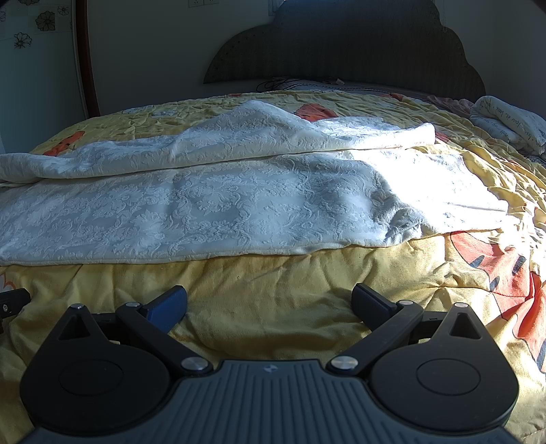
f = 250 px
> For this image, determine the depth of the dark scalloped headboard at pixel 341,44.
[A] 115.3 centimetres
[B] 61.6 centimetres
A
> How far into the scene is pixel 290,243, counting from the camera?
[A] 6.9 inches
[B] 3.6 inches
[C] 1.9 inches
A
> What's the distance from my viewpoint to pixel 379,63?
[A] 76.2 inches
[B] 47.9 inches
B
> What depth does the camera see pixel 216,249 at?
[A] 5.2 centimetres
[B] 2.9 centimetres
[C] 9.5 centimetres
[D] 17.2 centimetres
D
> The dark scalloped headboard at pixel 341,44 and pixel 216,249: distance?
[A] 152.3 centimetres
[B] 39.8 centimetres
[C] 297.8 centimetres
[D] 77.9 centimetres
A
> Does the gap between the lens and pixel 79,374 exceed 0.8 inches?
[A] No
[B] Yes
B
